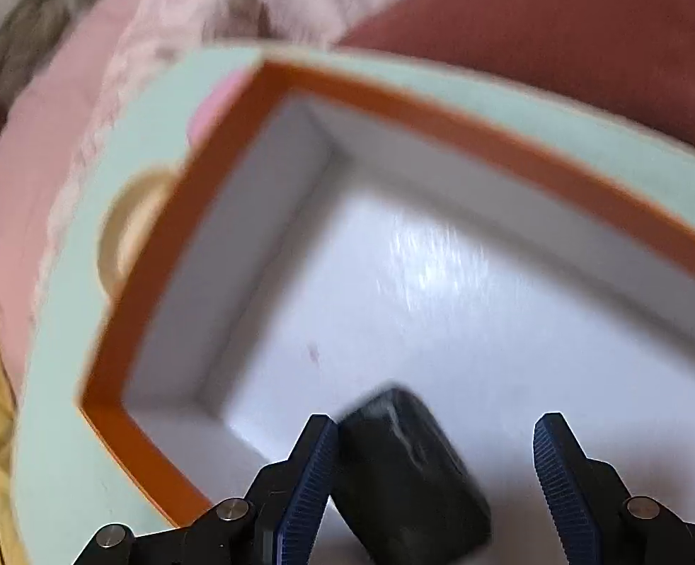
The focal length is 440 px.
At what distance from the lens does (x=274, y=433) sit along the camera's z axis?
6.48 inches

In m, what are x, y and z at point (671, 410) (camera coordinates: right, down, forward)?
(0.111, 0.044, 0.116)

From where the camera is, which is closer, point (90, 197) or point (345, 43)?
point (345, 43)

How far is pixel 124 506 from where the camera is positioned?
0.19m

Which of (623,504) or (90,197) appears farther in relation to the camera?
(90,197)

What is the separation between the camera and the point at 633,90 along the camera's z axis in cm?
13.8

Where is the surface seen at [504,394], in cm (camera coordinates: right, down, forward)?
(5.3, 3.8, 13.9)

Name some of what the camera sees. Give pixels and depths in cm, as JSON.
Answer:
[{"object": "blurred black block", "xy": [410, 485], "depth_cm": 12.0}, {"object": "dark red cushion", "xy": [633, 42], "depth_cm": 13.5}]

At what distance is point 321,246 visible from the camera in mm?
173

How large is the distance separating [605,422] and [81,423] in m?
0.26

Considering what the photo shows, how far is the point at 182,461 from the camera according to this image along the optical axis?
0.13 meters

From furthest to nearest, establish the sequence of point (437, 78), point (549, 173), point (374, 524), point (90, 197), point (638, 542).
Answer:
point (90, 197)
point (437, 78)
point (374, 524)
point (549, 173)
point (638, 542)

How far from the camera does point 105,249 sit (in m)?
0.23

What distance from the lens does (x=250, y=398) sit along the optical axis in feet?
0.56

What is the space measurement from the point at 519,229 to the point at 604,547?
10.7cm

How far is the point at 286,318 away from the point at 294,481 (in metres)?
0.09

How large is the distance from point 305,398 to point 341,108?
0.10 m

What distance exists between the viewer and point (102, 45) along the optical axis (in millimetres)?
608
